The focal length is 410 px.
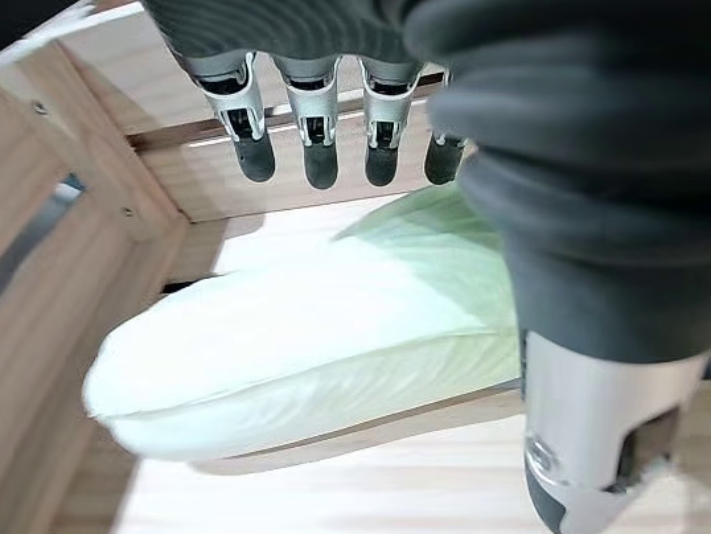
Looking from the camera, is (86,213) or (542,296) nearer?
(542,296)

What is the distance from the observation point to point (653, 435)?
0.222 ft

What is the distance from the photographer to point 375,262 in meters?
0.157

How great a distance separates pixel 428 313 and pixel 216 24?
10.4 centimetres

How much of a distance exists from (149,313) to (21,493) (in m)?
0.127

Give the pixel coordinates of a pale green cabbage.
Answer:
(325, 344)

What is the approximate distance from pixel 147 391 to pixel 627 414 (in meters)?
0.156

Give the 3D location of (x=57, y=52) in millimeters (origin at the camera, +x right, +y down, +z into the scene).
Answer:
(-184, -133, 263)

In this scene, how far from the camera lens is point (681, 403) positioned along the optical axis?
0.067 metres

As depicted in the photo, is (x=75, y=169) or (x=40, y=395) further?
(x=75, y=169)

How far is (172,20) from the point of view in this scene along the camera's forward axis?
7.5 cm

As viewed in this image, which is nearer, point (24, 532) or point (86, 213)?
point (24, 532)

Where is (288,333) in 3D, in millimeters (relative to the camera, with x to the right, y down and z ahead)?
(-25, 25, 153)

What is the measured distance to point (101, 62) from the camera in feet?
0.892

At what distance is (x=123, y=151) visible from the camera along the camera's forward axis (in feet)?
0.986

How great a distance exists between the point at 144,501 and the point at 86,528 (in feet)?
0.101

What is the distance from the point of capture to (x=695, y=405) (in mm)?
164

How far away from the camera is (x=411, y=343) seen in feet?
0.468
